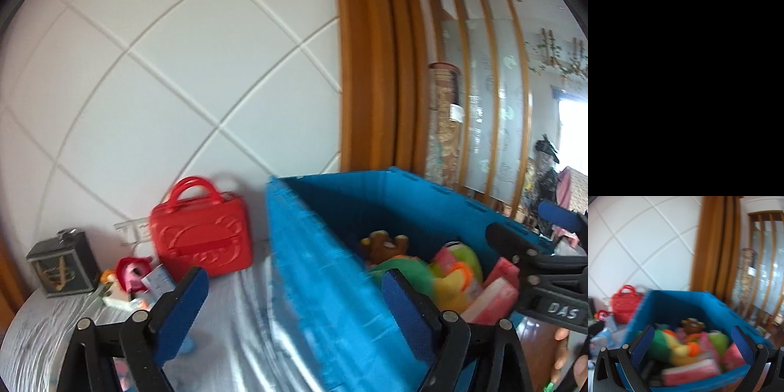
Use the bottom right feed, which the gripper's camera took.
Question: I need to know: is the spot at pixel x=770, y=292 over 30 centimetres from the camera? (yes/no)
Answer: yes

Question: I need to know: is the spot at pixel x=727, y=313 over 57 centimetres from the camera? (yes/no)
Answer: no

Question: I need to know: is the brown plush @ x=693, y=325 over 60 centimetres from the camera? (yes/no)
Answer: no

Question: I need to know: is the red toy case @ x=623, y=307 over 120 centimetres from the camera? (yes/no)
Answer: no

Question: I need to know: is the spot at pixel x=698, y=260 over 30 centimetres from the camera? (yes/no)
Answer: yes

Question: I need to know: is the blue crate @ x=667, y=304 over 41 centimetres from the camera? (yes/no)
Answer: yes

